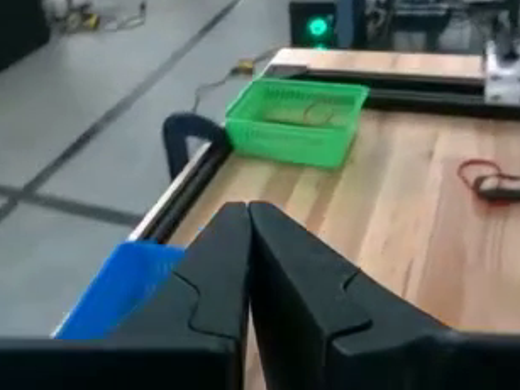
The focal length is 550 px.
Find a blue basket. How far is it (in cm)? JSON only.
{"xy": [139, 265], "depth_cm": 47.9}
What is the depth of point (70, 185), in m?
2.28
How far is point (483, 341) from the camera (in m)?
0.04
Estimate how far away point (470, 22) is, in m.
2.61
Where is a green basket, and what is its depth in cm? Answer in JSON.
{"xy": [302, 112], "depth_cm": 70.9}
